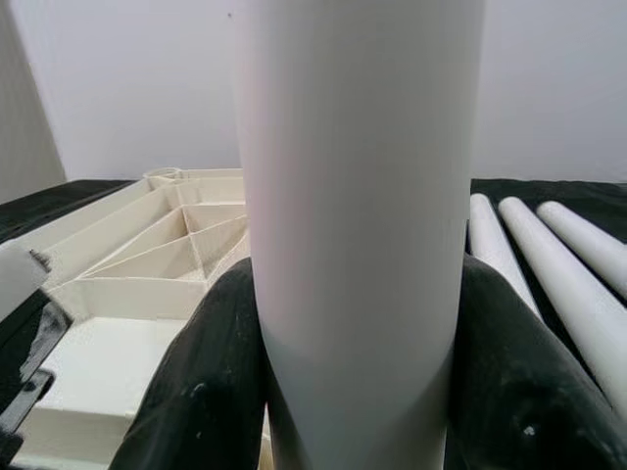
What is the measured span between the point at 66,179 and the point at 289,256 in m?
0.964

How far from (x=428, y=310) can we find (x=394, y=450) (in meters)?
0.025

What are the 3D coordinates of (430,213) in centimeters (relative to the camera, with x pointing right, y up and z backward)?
(1.7, 0.2, -5.6)

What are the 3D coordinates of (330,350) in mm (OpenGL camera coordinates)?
(2, -19, -60)

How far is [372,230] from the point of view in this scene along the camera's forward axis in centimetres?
5.5

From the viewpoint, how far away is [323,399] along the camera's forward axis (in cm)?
6.3

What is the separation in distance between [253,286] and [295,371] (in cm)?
1.6

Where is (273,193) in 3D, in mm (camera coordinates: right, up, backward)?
(-6, 5, -58)

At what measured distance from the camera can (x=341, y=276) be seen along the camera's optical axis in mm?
57

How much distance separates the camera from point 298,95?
5.5 cm

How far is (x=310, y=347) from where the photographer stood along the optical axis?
0.062 metres

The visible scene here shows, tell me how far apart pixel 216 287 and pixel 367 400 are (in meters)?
0.031

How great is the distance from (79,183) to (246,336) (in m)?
0.899

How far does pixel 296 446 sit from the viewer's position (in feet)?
0.214

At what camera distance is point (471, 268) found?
70 mm

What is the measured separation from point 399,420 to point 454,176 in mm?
39

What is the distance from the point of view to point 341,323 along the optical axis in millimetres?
58

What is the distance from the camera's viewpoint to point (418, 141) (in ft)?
0.178
